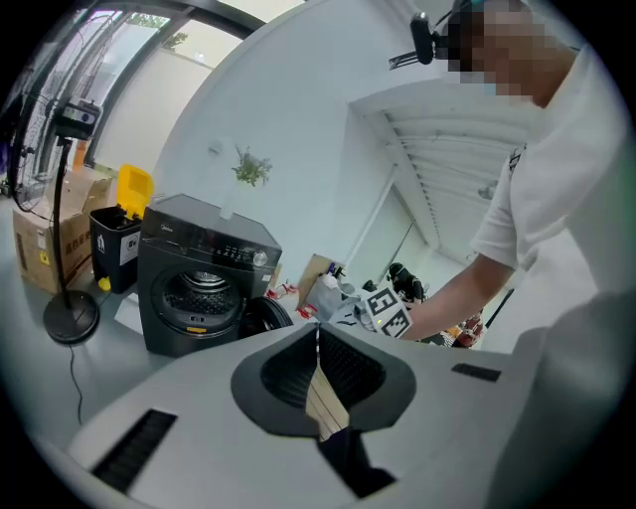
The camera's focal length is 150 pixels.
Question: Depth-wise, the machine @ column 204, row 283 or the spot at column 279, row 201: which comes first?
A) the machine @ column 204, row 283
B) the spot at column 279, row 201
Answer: A) the machine @ column 204, row 283

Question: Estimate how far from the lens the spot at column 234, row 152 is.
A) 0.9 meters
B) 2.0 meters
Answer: A) 0.9 meters

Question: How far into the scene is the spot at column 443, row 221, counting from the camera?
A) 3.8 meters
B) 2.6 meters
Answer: B) 2.6 meters

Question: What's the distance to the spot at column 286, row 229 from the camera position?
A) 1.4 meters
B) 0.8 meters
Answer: A) 1.4 meters

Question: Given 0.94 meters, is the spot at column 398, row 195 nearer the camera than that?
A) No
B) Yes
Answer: A) No

